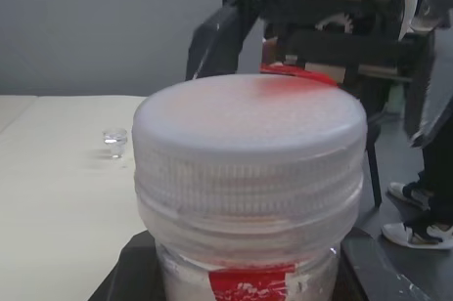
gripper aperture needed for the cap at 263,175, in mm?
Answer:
34
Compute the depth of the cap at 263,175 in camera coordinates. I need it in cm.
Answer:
5.1
